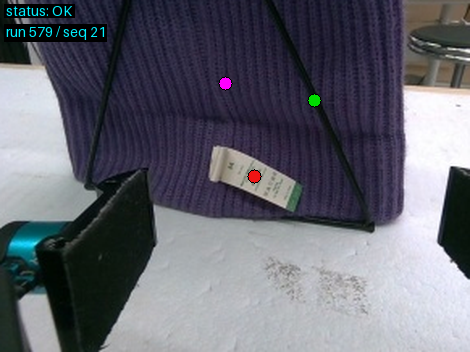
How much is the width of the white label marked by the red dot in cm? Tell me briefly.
Best guess: 1.9 cm.
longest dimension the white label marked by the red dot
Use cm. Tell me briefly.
It comes to about 5.7 cm.
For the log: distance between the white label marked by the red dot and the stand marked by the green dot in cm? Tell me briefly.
Straight line: 5.8 cm.
